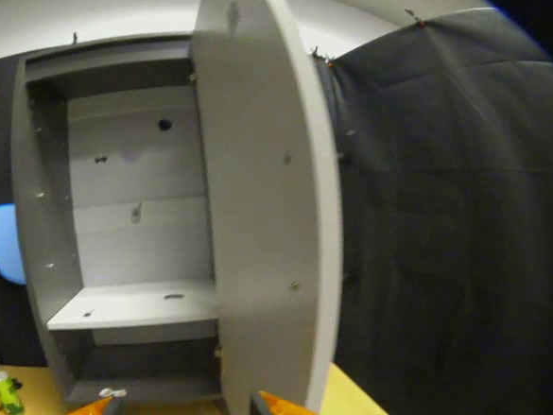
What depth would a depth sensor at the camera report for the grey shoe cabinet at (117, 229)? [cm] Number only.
68.5
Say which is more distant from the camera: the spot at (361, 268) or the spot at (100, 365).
spot at (361, 268)
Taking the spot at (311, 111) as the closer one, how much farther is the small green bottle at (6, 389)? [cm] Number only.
15.1
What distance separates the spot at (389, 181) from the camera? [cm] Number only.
98.6
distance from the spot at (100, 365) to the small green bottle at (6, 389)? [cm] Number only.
24.1
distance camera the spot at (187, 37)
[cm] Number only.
52.3
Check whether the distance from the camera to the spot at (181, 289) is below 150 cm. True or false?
true
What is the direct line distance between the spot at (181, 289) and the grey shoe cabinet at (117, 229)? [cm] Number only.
24.2
